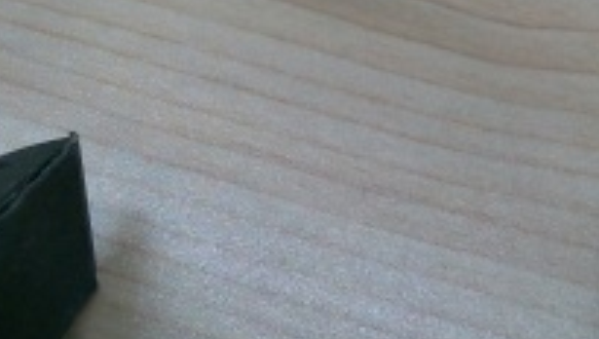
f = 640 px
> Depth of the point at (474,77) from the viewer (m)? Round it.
Approximately 0.11 meters
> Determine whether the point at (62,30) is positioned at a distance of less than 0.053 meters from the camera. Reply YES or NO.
NO
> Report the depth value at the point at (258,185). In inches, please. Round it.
Approximately 4 inches
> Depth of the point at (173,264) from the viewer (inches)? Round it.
Approximately 4 inches
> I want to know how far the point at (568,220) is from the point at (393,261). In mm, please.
Approximately 28 millimeters
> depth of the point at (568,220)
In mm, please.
Approximately 98 millimeters
